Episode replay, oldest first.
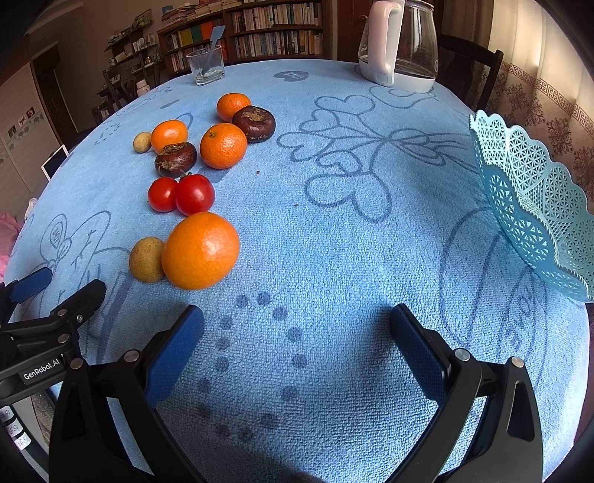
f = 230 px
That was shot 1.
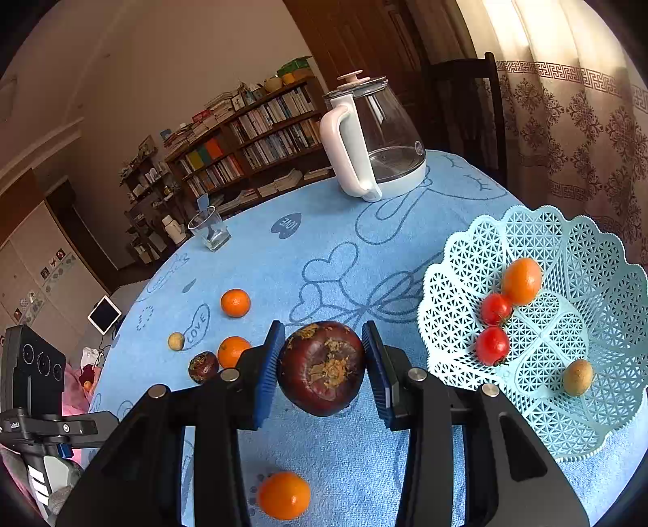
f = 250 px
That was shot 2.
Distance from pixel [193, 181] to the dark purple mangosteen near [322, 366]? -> 2623 millimetres
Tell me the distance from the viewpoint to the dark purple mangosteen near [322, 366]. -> 97 millimetres
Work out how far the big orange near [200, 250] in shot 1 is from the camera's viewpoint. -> 100 millimetres
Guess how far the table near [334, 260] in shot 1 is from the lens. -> 125 millimetres
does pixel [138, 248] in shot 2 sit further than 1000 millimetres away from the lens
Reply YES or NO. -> YES
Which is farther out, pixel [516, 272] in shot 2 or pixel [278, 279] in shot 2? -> Pixel [278, 279] in shot 2
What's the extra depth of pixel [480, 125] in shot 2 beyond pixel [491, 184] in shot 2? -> 529 millimetres
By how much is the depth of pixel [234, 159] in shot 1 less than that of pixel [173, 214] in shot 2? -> 1911 millimetres
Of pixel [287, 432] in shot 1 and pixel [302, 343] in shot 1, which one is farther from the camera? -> Pixel [302, 343] in shot 1
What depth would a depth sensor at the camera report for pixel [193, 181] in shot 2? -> 2197 millimetres
